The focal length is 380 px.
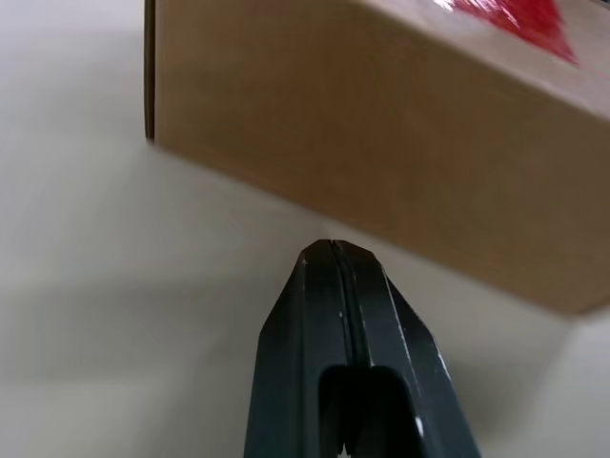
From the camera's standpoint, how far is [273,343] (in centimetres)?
6.3

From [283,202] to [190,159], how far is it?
32mm

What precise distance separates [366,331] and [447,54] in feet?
0.172

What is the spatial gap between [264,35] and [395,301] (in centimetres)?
5.5

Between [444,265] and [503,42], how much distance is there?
2.72 inches

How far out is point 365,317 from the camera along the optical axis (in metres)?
0.062

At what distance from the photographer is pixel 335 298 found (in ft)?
0.216

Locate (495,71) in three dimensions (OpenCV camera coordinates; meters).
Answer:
(0.036, -0.030, 0.070)

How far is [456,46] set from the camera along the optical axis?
0.224 feet

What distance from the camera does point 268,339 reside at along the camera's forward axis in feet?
0.213

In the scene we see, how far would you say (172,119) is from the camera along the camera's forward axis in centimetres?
10.3

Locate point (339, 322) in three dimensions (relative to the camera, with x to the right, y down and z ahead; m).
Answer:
(0.006, 0.015, 0.062)

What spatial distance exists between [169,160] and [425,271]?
0.089 metres

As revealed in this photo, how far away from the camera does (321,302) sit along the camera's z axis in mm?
65

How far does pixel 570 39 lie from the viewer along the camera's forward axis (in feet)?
0.309

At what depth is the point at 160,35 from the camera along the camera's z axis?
0.264 ft

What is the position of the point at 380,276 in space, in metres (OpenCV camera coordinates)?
(0.015, 0.009, 0.072)
